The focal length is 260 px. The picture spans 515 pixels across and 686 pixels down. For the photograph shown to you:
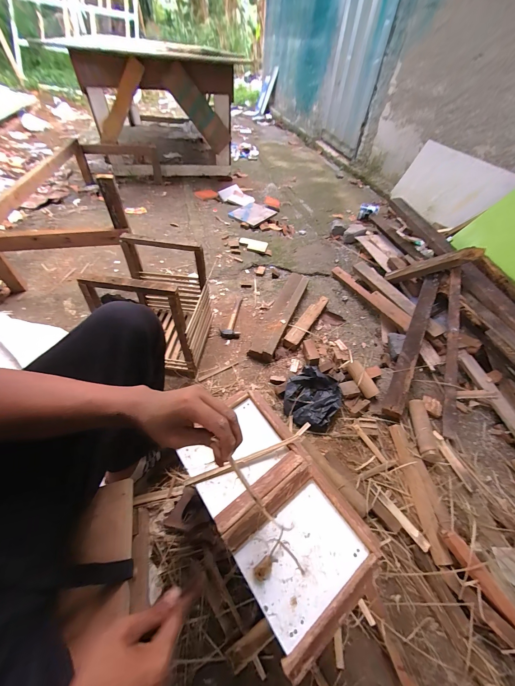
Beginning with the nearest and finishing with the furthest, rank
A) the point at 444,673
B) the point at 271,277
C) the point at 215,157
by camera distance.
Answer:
1. the point at 444,673
2. the point at 271,277
3. the point at 215,157

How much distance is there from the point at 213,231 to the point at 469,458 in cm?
169.0

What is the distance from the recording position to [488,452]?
818 millimetres

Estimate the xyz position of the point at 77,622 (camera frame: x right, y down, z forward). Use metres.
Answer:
(-0.257, 0.398, 0.365)

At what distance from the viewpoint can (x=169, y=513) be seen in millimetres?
667

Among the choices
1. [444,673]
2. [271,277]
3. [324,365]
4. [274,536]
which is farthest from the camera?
[271,277]

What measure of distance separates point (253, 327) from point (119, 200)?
28.56 inches

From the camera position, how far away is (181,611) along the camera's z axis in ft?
1.000

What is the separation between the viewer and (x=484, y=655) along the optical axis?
0.533 meters

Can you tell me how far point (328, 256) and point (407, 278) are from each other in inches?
19.78

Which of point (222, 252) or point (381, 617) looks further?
point (222, 252)

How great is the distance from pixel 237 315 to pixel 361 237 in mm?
1098

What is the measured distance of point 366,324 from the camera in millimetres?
1190

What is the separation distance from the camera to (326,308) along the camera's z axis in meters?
1.221

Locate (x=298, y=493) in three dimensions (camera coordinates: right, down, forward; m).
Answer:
(0.074, 0.268, 0.457)

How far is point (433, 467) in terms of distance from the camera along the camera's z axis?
76.8cm

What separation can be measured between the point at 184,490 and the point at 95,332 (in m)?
0.518

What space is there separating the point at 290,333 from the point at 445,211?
158.3 centimetres

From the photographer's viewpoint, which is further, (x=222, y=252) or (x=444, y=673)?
(x=222, y=252)

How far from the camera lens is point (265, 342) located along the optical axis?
1.005 metres

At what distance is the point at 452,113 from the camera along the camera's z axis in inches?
67.50

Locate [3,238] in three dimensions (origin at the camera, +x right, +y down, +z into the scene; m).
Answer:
(-0.973, -0.401, 0.983)

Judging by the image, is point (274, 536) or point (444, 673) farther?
point (444, 673)
